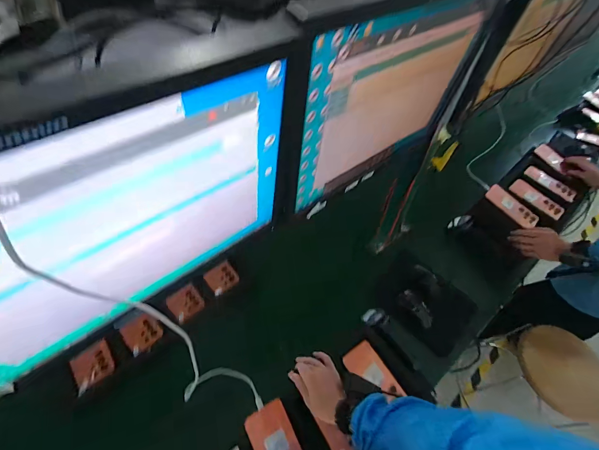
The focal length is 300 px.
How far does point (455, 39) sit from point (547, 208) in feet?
2.843

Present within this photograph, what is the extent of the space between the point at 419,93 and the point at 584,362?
1183 mm

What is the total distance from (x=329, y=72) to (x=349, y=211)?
1.835 ft

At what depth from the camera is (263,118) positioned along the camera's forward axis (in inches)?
10.88

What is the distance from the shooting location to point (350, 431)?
0.539m

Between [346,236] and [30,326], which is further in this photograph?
[346,236]

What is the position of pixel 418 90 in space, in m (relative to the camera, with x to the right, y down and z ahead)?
(0.183, -0.208, 0.444)

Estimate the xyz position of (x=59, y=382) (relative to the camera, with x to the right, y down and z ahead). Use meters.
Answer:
(-0.549, 0.359, 0.755)

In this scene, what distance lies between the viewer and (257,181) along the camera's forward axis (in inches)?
14.06

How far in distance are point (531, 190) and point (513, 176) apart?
8.2 cm

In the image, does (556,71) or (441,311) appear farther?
(556,71)

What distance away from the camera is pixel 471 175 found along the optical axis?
0.965 m

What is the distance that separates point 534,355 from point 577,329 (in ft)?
0.584

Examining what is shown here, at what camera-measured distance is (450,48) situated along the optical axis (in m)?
0.406

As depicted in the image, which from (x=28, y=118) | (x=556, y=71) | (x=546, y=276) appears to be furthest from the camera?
(x=556, y=71)

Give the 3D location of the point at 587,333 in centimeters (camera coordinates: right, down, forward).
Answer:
(101.0, 37.8, 101.0)

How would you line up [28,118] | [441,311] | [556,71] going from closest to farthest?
[28,118]
[441,311]
[556,71]

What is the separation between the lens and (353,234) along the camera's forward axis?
85.7 centimetres

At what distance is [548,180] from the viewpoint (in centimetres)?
106.3

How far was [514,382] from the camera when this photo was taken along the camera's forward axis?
138.4 centimetres

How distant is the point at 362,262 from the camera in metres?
0.873

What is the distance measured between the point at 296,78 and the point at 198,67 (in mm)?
102

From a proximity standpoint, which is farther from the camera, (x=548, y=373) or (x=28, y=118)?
(x=548, y=373)
